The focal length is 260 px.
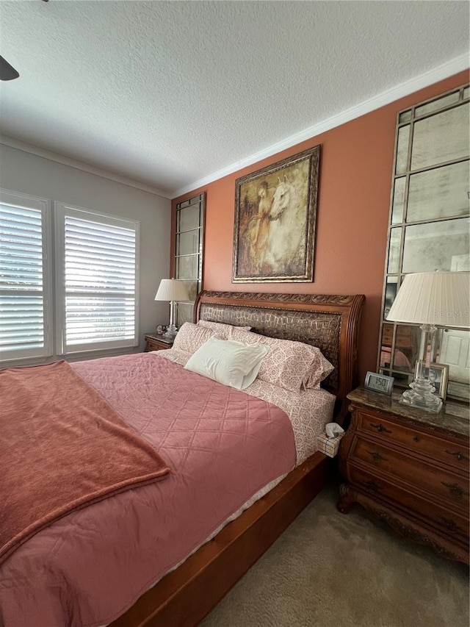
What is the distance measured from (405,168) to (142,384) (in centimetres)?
244

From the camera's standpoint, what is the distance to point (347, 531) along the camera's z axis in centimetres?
155

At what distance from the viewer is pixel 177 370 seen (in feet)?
7.33

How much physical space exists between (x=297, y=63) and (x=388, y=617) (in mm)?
3025

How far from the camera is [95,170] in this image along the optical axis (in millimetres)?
3150

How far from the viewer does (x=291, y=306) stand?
232 centimetres

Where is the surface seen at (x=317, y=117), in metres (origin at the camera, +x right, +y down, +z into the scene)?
(0.69, -1.64, 2.14)

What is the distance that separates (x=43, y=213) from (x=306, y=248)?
2902 mm

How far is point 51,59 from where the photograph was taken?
5.48 ft

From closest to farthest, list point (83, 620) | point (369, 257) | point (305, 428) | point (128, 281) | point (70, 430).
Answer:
1. point (83, 620)
2. point (70, 430)
3. point (305, 428)
4. point (369, 257)
5. point (128, 281)

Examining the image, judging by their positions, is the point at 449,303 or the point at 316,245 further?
the point at 316,245

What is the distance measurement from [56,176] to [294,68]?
8.96 feet

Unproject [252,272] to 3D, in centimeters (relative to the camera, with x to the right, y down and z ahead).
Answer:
(20, -45, 280)

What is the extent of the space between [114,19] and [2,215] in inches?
86.8

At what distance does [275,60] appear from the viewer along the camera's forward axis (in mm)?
1622

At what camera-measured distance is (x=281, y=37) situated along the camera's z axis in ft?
4.85

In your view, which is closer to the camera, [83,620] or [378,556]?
[83,620]

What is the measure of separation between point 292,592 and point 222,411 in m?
0.89

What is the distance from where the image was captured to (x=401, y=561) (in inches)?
54.7

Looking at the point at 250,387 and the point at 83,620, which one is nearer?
the point at 83,620

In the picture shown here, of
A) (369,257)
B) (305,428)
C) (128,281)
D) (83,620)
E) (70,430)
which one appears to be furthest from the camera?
(128,281)

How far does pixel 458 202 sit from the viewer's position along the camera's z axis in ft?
5.20

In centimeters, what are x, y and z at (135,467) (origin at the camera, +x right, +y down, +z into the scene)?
(-39, 60, 99)
